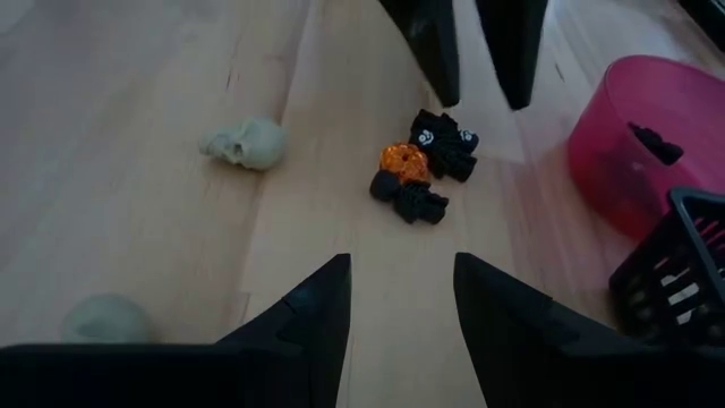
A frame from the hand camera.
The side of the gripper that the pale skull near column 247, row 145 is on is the left.
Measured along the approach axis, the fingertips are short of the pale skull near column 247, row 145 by 5.4 centimeters.
